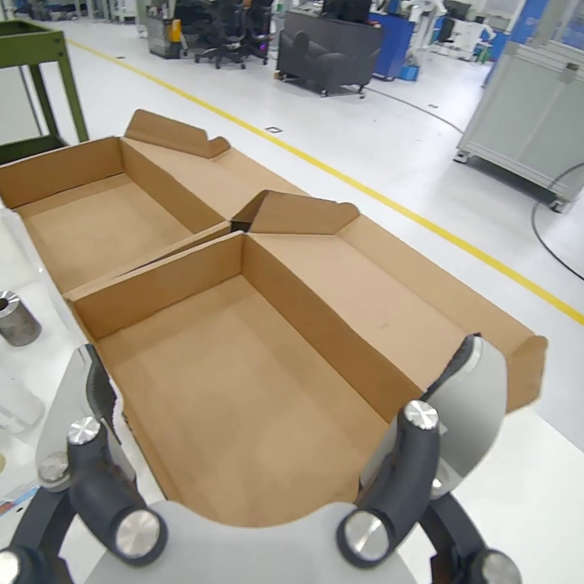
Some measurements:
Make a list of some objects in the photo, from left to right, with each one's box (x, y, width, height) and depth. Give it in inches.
1. open cardboard box: [66, 192, 480, 334]; 13.3 in
2. black office chair: [195, 0, 51, 69]; 129.6 in
3. black office chair: [243, 0, 29, 65]; 135.9 in
4. blue cabinet: [370, 13, 44, 66]; 130.8 in
5. black office chair: [435, 16, 20, 28]; 224.8 in

